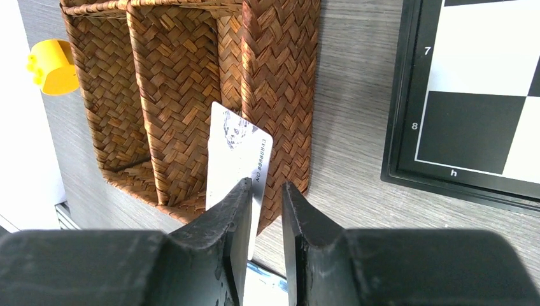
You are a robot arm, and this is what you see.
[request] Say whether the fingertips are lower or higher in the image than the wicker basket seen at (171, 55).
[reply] The fingertips are lower in the image.
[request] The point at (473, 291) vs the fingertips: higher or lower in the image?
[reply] In the image, the point at (473, 291) appears lower than the fingertips.
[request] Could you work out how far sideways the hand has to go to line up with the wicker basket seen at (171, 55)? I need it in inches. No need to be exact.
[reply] 3 inches to the left or so.
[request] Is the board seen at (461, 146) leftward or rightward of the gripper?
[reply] I'm going with right.
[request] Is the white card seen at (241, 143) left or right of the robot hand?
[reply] My answer: left.
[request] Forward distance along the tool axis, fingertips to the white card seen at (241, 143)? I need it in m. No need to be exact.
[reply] 0.02 meters along the approach axis.
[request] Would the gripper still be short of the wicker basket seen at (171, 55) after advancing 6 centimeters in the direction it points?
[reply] Yes.
